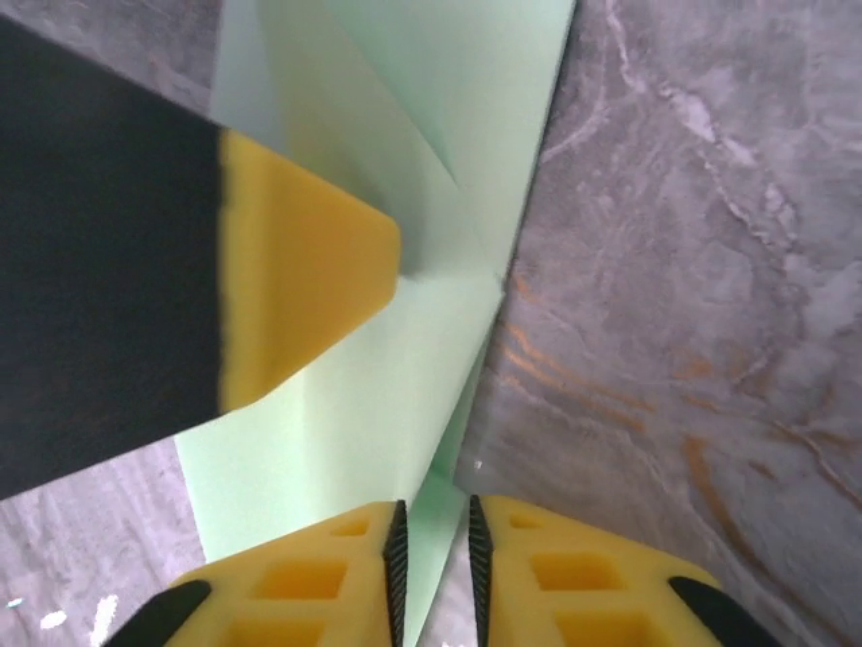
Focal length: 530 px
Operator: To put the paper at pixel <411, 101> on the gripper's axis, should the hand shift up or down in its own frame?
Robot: Up.
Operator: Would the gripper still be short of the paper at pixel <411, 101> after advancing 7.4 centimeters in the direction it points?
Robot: No.
